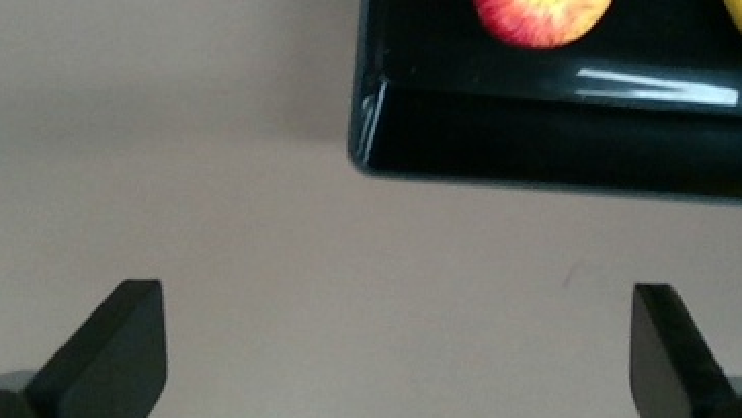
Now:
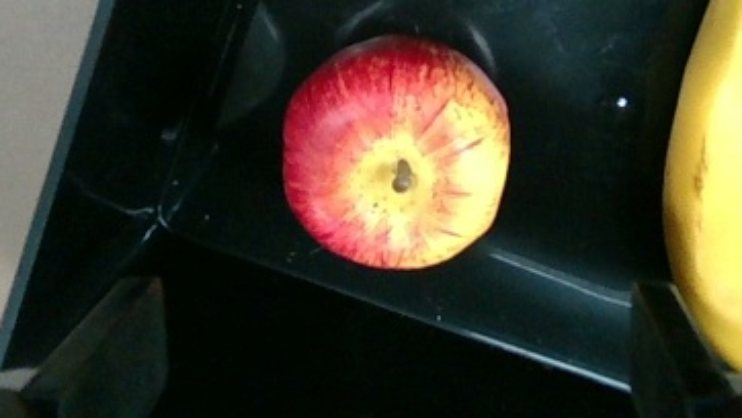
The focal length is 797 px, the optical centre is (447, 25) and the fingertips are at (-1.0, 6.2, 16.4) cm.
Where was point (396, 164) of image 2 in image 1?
out of view
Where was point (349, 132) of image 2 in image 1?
out of view
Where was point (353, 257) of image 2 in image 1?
[532, 42]
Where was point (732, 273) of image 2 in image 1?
out of view
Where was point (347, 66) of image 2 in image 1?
out of view
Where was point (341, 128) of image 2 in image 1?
out of view
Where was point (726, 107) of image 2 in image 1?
out of view
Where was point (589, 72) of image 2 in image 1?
out of view
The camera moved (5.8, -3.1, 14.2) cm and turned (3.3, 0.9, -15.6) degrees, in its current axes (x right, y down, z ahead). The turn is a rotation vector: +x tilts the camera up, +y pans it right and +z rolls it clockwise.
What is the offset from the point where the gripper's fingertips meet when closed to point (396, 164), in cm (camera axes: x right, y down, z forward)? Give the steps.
Same point in image 1: out of view, so can't triangulate
Depth by eye ≈ 23.7 cm
Right of the camera = (x − centre x) × depth ÷ focal length = (396 − 447) × 23.7 ÷ 797 = -1.5 cm
Down from the camera = (y − centre y) × depth ÷ focal length = (164 − 25) × 23.7 ÷ 797 = 4.1 cm
From the fingertips = (right, down, depth) − fingertips = (-1.5, 4.1, 23.7) − (-1.0, 6.2, 16.4) = (-0.5, -2.1, 7.3) cm
Between the fingers? no
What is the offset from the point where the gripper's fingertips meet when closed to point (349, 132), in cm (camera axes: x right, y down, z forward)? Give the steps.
Same point in image 1: out of view, so can't triangulate
Depth by eye ≈ 23.4 cm
Right of the camera = (x − centre x) × depth ÷ focal length = (349 − 447) × 23.4 ÷ 797 = -2.9 cm
Down from the camera = (y − centre y) × depth ÷ focal length = (132 − 25) × 23.4 ÷ 797 = 3.1 cm
From the fingertips = (right, down, depth) − fingertips = (-2.9, 3.1, 23.4) − (-1.0, 6.2, 16.4) = (-1.9, -3.1, 7.0) cm
Between the fingers? no
